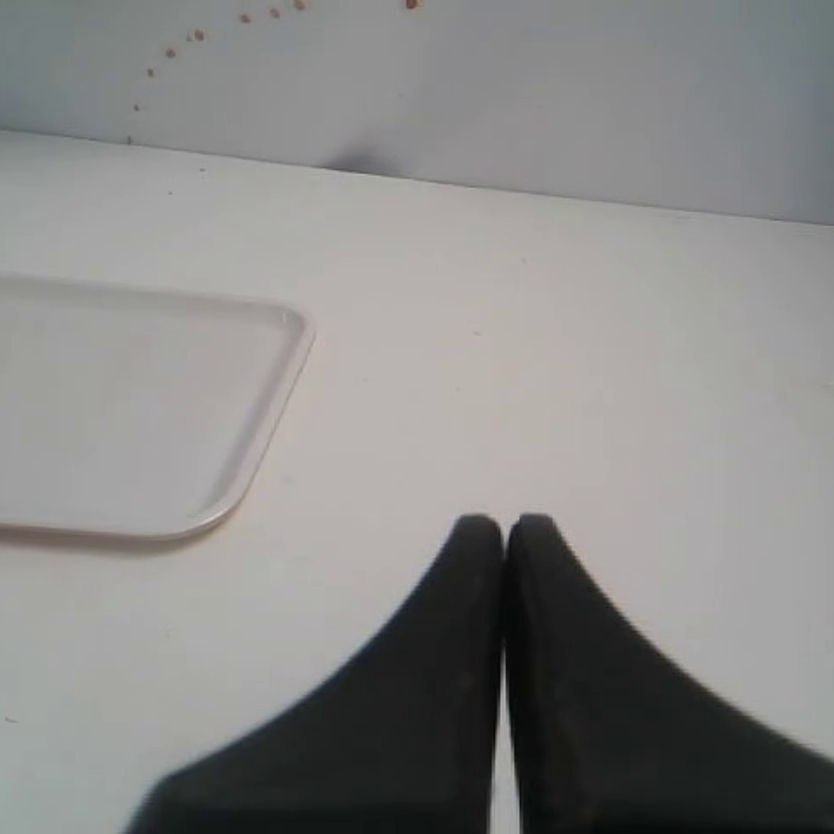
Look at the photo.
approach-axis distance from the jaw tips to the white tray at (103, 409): 29.0 cm
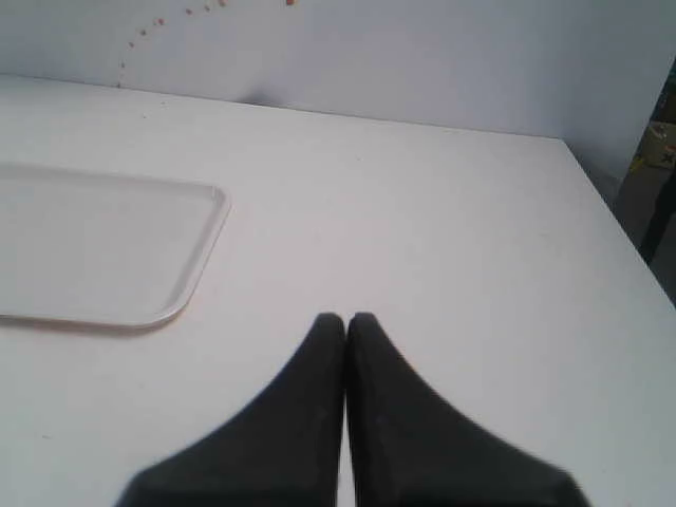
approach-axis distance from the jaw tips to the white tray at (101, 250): 28.8 cm
